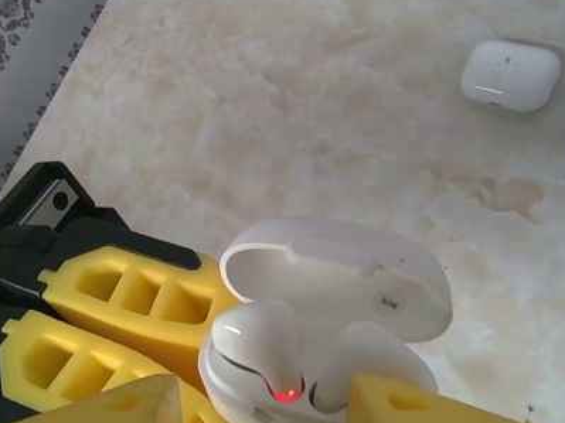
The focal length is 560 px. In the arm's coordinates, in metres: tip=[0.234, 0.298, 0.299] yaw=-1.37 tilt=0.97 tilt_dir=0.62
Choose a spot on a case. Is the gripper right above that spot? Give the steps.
Case: at (303, 420)
Going straight down, the gripper lands at: (283, 403)
Gap right in the image ≈ 0.002 m
Gap up in the image ≈ -0.004 m
Image right, in the arm's axes = (cos(yaw), sin(yaw)) = (cos(-1.37), sin(-1.37)) = (0.199, -0.980)
Image up, in the arm's axes = (-sin(yaw), cos(yaw)) = (0.980, 0.199)
Move = gap right * image right + gap up * image up = 0.002 * (0.199, -0.980) + (-0.004) * (0.980, 0.199) = (-0.004, -0.003) m
New position = tip + move = (0.234, 0.298) + (-0.004, -0.003) = (0.230, 0.295) m
Distance to move = sqrt((-0.004)^2 + (-0.003)^2) = 0.005 m
Lined up (within 0.02 m)? 0.005 < 0.02, so yes
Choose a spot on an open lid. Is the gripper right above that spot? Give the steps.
Open lid: at (339, 270)
Going straight down, the gripper lands at: (283, 403)
Gap right in the image ≈ 0.012 m
Gap up in the image ≈ 0.022 m
Image right, in the arm's axes = (cos(yaw), sin(yaw)) = (cos(-1.37), sin(-1.37)) = (0.199, -0.980)
Image up, in the arm's axes = (-sin(yaw), cos(yaw)) = (0.980, 0.199)
Move = gap right * image right + gap up * image up = 0.012 * (0.199, -0.980) + 0.022 * (0.980, 0.199) = (0.024, -0.007) m
New position = tip + move = (0.234, 0.298) + (0.024, -0.007) = (0.258, 0.291) m
Distance to move = sqrt(0.024^2 + (-0.007)^2) = 0.025 m
Lined up (within 0.02 m)? 0.025 >= 0.02, so no
